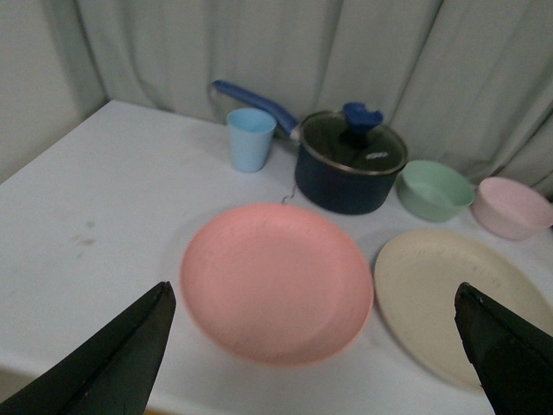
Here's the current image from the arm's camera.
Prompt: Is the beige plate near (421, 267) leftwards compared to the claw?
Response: no

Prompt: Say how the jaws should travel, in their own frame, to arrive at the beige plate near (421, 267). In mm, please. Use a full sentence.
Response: Move the gripper 190 millimeters right, 231 millimeters down and 292 millimeters forward.

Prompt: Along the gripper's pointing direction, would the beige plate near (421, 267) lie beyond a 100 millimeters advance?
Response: yes

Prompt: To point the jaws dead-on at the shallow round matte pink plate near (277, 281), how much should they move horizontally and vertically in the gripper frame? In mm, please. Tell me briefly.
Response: The gripper should go 7 millimeters left and 218 millimeters down.

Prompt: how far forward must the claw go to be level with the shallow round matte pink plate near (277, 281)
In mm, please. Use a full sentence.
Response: The fingertips would draw level with the shallow round matte pink plate near (277, 281) after a forward move of 250 millimeters.

